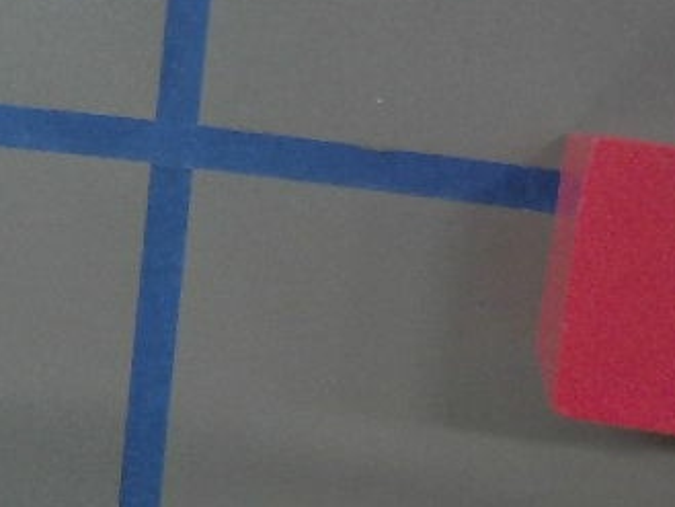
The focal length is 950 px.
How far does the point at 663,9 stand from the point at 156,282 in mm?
131

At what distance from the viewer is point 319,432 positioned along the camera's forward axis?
0.228 meters

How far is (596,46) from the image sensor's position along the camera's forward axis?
0.206 m

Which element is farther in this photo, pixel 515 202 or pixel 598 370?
pixel 515 202

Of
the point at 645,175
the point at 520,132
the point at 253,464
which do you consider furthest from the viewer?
the point at 253,464

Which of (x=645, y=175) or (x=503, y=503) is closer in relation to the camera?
(x=645, y=175)

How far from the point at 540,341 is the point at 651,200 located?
56 millimetres

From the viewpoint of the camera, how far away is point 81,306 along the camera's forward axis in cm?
23.2

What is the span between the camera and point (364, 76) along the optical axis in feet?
0.705

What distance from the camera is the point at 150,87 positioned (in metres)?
0.223

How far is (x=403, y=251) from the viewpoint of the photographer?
0.718 feet

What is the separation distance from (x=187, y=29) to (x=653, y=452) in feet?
0.473

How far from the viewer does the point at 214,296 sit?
8.94 inches

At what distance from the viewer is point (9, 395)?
23.8cm

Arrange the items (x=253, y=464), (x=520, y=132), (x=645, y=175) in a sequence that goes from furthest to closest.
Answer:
(x=253, y=464), (x=520, y=132), (x=645, y=175)

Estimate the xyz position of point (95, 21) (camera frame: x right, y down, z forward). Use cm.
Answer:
(-5.6, -5.4, 22.3)

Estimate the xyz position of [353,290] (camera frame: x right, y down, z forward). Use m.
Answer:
(0.004, 0.009, 0.222)

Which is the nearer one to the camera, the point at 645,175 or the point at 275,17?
the point at 645,175

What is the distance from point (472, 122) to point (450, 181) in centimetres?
1.4

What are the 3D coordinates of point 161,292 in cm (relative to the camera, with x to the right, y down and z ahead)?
(-4.1, 0.9, 22.9)

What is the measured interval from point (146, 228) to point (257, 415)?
0.051 metres

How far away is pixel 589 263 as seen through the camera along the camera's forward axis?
0.164 meters
